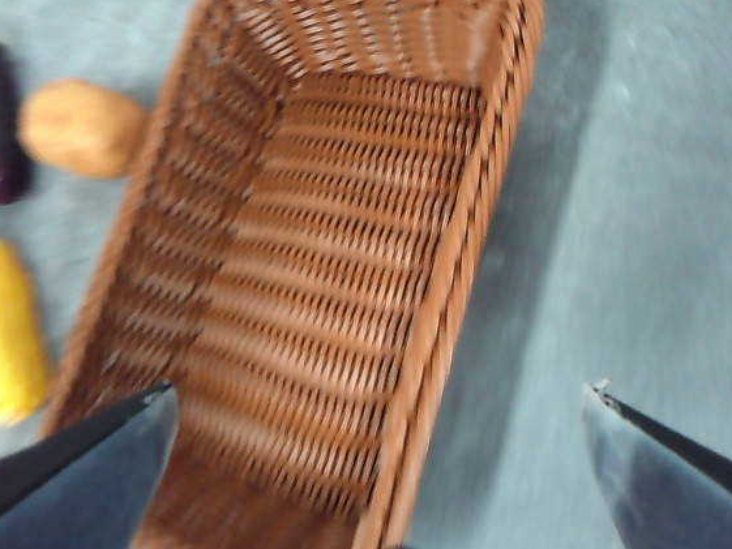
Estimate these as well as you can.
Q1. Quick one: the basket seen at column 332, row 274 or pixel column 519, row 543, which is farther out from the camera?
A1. The basket seen at column 332, row 274.

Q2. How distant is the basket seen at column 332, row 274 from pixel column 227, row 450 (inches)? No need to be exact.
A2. 4 in.

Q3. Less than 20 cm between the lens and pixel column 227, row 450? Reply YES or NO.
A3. NO.

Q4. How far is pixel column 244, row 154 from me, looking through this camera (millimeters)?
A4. 341 mm.

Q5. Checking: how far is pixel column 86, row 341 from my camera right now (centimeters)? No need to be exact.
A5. 29 cm.

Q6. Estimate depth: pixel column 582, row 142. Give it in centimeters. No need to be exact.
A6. 29 cm.

